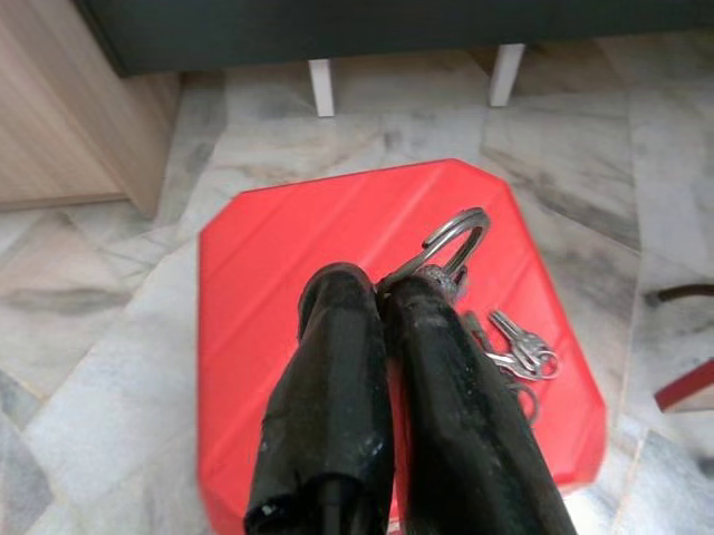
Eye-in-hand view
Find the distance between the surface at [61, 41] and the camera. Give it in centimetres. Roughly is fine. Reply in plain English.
About 69cm.

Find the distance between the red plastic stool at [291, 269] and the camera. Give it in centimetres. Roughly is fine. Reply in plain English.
About 35cm.

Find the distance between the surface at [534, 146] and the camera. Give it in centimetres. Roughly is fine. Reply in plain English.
About 98cm.

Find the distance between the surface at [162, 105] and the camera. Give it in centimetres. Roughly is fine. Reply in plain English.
About 100cm.

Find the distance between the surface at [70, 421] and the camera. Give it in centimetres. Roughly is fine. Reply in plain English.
About 74cm.

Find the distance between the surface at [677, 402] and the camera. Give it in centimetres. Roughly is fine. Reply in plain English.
About 43cm.

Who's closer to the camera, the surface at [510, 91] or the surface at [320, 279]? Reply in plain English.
Closer: the surface at [320, 279]

